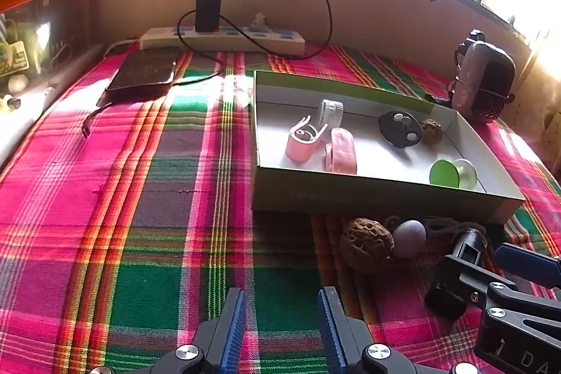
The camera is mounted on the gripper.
Compared with panning left, does panning the camera right carry more or less chance of the wrinkly brown walnut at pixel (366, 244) blocking the middle of the view?
(1) more
(2) less
Answer:
(1) more
If the screen darkens row by row starting at the top, which of the pink clip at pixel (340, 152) or the wrinkly brown walnut goes dark first?
(1) the wrinkly brown walnut
(2) the pink clip
Answer:
(2) the pink clip
